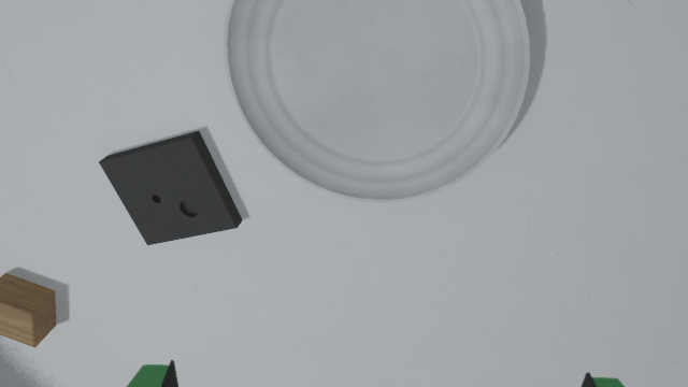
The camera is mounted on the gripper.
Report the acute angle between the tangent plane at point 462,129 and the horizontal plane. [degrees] 15
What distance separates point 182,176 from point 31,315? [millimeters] 185
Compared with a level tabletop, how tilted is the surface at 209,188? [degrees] 1
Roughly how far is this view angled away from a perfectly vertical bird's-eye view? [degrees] 32
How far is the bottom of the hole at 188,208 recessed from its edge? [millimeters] 4
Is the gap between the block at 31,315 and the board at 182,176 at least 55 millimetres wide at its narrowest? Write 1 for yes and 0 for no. 1
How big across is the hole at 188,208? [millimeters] 13
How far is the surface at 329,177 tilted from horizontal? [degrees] 22
